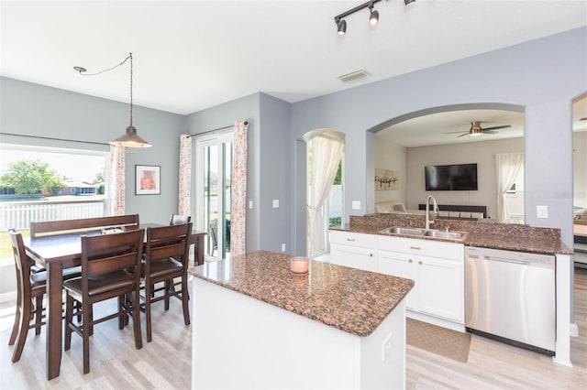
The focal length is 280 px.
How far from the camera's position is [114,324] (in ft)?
8.96

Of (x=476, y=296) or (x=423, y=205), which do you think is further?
(x=423, y=205)

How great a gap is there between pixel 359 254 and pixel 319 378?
2.12 meters

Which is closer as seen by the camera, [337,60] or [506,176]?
[337,60]

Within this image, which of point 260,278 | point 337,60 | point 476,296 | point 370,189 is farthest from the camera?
point 370,189

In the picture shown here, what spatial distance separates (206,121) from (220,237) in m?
2.02

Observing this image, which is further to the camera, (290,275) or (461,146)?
(461,146)

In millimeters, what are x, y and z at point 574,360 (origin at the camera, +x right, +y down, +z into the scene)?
(2163, 1274, 2156)

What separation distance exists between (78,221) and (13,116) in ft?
5.65

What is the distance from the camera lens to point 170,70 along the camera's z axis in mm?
3244

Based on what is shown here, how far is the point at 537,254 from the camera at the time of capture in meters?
2.17

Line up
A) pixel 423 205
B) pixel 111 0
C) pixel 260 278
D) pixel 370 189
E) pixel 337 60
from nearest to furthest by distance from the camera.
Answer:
1. pixel 260 278
2. pixel 111 0
3. pixel 337 60
4. pixel 370 189
5. pixel 423 205

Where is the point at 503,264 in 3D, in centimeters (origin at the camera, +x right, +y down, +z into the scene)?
(174, 57, 231)

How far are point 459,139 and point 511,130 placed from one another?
3.99ft

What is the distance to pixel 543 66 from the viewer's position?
256 cm

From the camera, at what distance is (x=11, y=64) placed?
10.0 feet

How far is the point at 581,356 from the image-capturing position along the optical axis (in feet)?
7.22

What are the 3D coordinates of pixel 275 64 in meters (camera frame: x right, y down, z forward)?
(-0.20, -1.43, 3.08)

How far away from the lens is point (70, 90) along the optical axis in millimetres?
3871

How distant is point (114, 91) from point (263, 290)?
4.00 metres

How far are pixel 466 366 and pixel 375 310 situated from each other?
165 centimetres

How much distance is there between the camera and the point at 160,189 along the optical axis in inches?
197

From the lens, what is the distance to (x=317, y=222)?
4977mm
